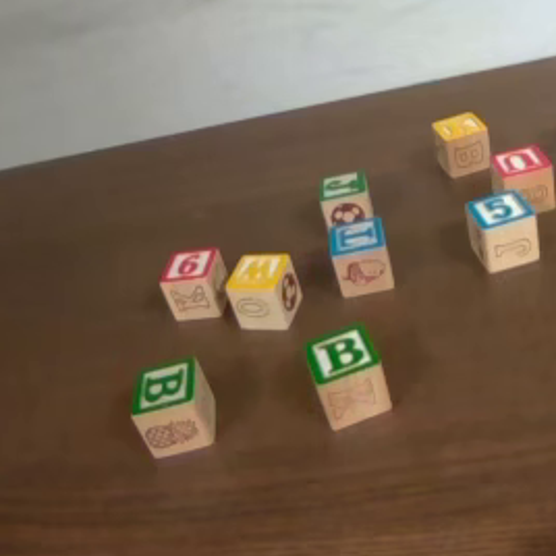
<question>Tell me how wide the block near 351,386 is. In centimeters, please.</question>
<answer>~2.9 cm.</answer>
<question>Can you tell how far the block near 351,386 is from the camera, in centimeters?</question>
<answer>~29.7 cm.</answer>
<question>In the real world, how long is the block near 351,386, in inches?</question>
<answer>~1.6 in.</answer>
